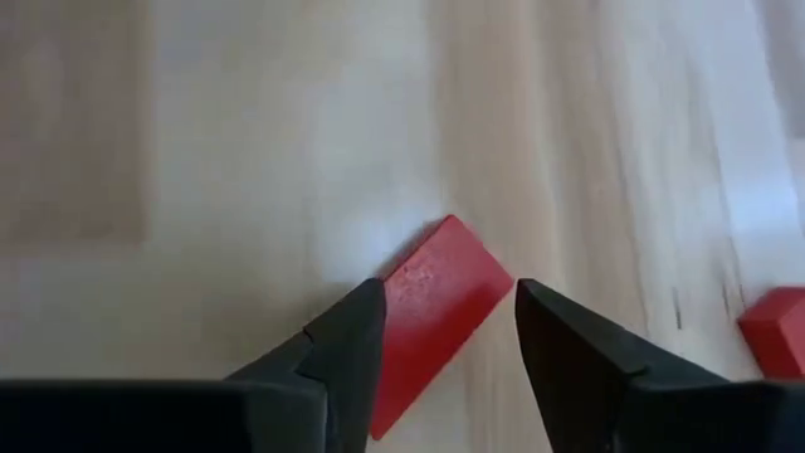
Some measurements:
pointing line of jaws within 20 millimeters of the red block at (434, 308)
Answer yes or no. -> Yes.
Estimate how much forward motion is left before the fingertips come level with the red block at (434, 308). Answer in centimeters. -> 0.8 centimeters.
